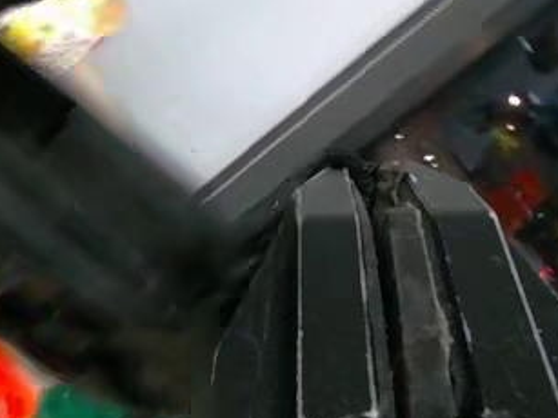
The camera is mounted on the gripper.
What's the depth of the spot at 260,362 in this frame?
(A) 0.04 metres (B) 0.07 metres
(B) 0.07 metres
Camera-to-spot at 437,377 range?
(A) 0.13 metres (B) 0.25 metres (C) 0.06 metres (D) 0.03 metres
(C) 0.06 metres
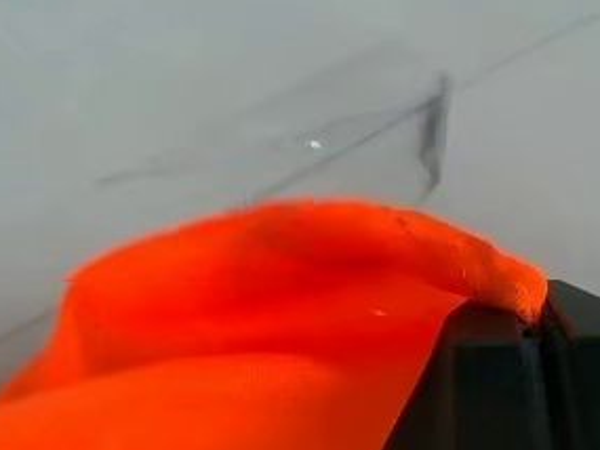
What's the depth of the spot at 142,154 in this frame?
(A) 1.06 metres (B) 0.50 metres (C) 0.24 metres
(C) 0.24 metres
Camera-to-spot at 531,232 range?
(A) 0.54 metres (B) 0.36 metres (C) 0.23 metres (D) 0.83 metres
(C) 0.23 metres
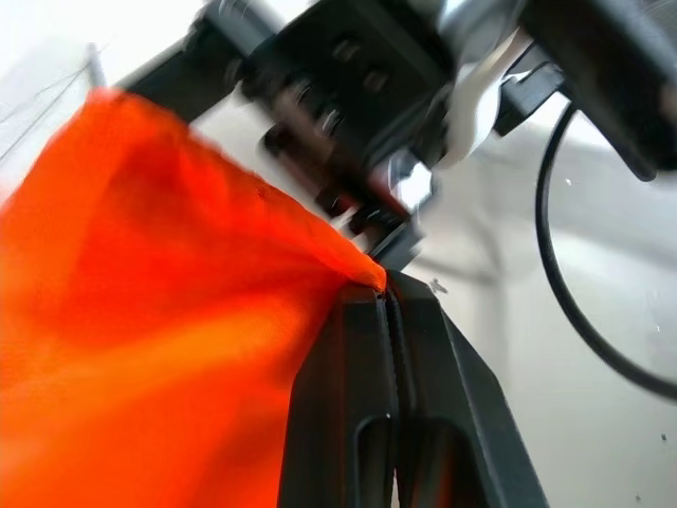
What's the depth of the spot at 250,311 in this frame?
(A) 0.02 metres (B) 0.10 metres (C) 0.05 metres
(B) 0.10 metres
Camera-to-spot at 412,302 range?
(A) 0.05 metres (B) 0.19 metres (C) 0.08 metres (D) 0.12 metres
(C) 0.08 metres
